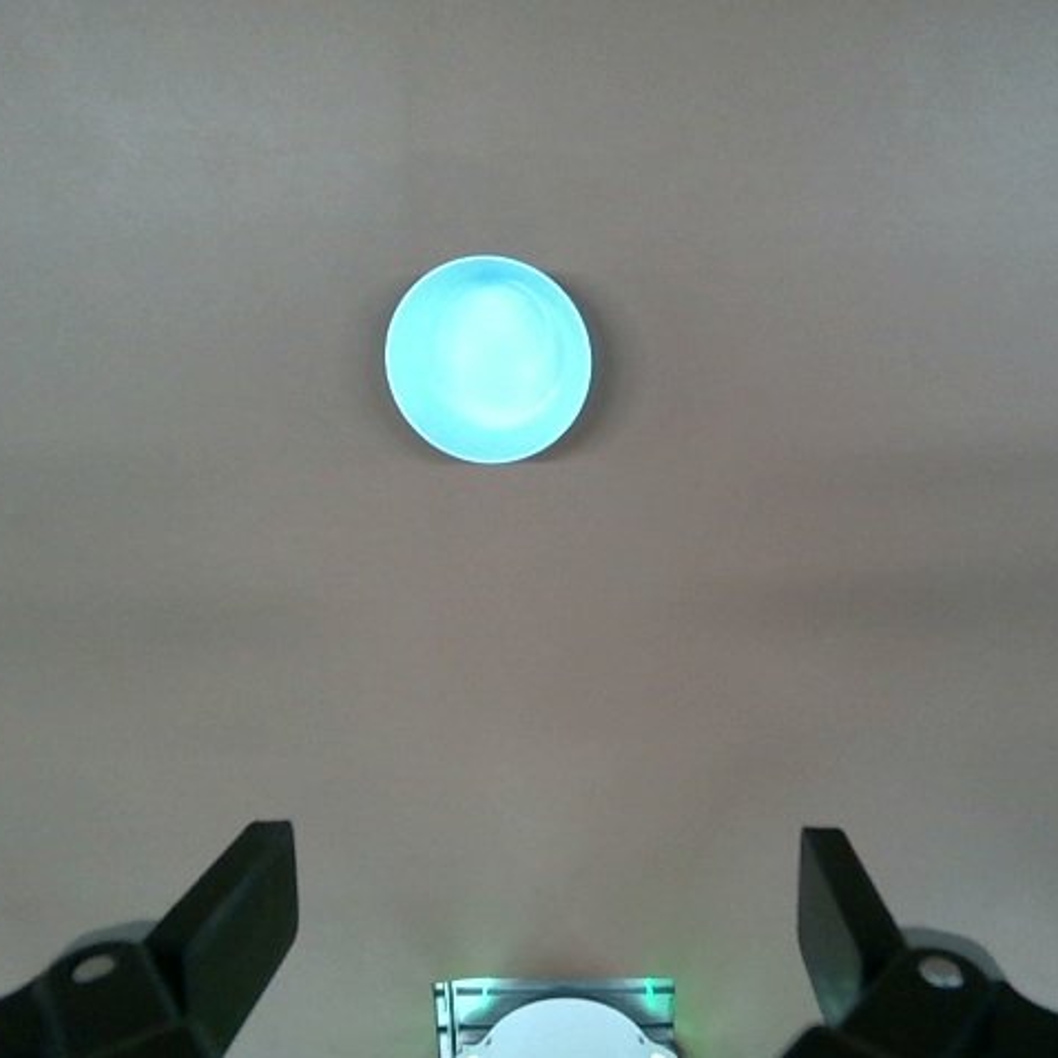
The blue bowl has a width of 122 mm.
